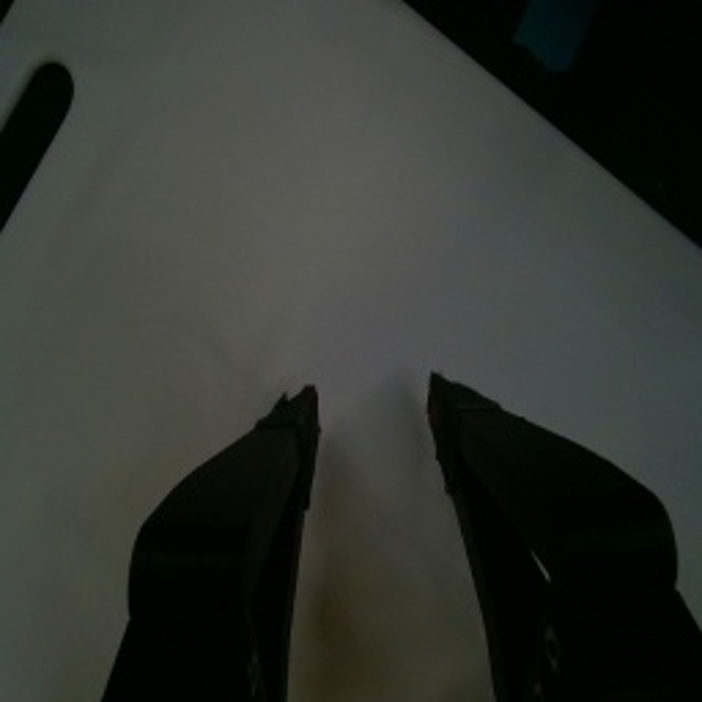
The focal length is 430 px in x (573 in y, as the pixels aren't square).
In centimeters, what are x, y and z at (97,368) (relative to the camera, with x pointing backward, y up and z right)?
(-16.5, -0.5, -9.7)

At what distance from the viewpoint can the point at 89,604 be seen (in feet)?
0.52

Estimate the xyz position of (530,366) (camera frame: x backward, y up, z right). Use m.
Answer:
(-0.158, -0.004, 0.066)

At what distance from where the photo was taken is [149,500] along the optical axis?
159mm

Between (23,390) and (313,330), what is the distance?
0.12 m

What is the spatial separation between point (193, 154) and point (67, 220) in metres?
0.05

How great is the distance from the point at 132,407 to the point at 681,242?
213 mm

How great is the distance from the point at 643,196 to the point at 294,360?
141 millimetres

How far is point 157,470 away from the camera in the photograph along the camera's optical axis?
16.0cm

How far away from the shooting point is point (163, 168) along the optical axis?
0.559ft

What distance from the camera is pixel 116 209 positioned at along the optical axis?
0.17 meters

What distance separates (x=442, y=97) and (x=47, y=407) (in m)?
0.18

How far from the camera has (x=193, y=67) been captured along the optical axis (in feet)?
0.57

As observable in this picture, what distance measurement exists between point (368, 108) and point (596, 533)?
0.14 metres

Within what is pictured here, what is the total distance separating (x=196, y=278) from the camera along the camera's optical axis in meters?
0.17

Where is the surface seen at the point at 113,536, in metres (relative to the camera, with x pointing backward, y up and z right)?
(-0.159, -0.051, -0.088)

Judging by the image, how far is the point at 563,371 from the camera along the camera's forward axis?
6.18 inches

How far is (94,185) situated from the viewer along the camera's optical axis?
0.562ft
